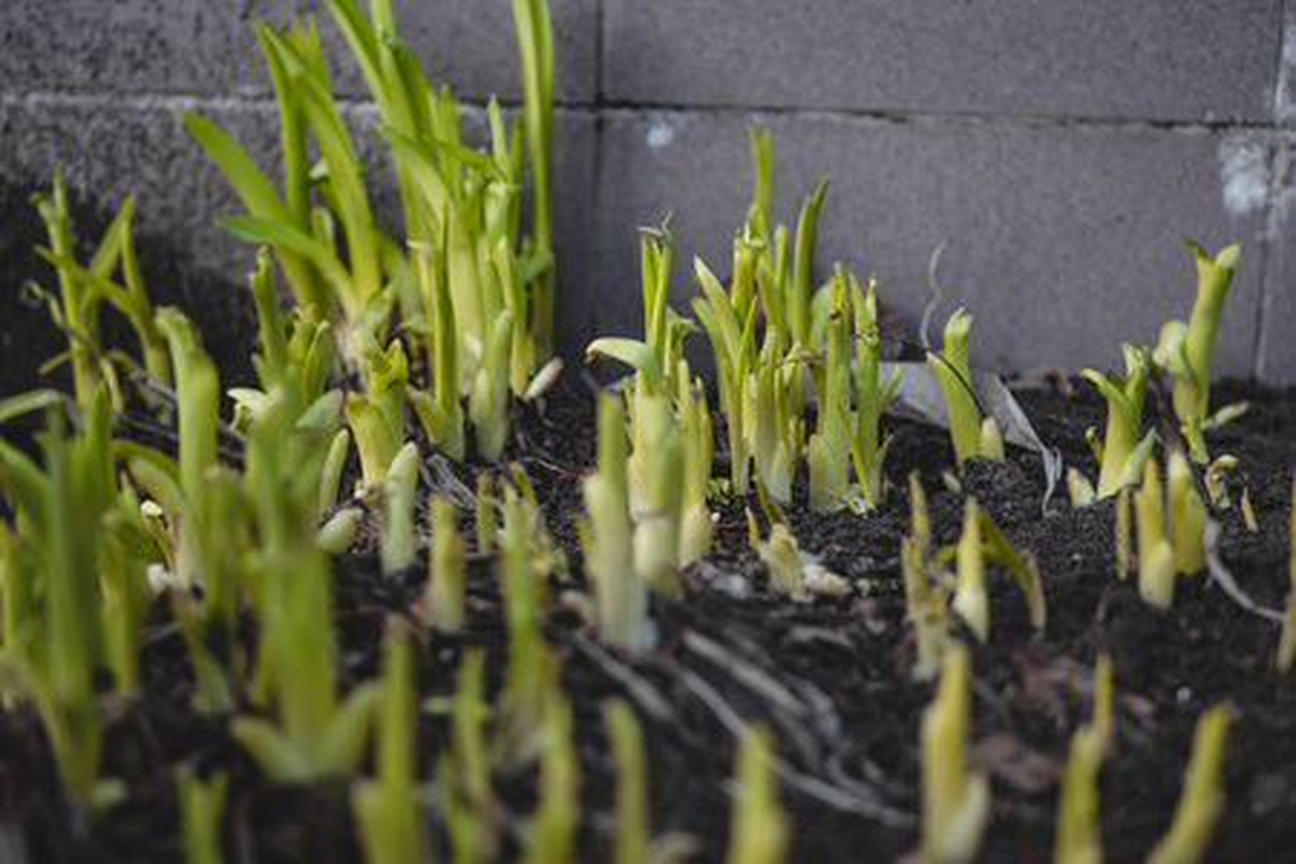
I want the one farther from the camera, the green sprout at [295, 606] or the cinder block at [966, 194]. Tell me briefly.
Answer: That's the cinder block.
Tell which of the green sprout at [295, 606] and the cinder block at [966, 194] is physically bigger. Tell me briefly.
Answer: The cinder block, at its longest.
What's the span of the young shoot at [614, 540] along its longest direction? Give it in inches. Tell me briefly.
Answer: I'd guess 3.5 inches.
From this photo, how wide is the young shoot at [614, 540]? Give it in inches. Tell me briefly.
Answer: Probably around 0.7 inches.
